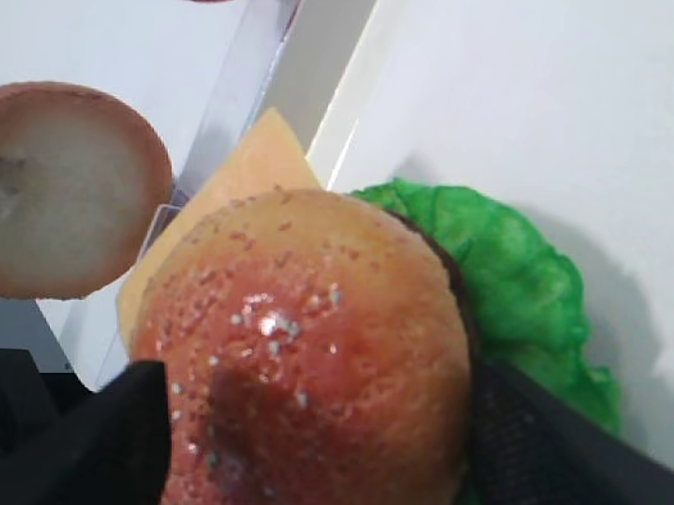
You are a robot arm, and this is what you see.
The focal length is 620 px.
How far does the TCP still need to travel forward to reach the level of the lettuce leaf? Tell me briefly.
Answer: The lettuce leaf: 1.3 in.
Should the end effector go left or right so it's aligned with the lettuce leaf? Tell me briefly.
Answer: Confirmed: right.
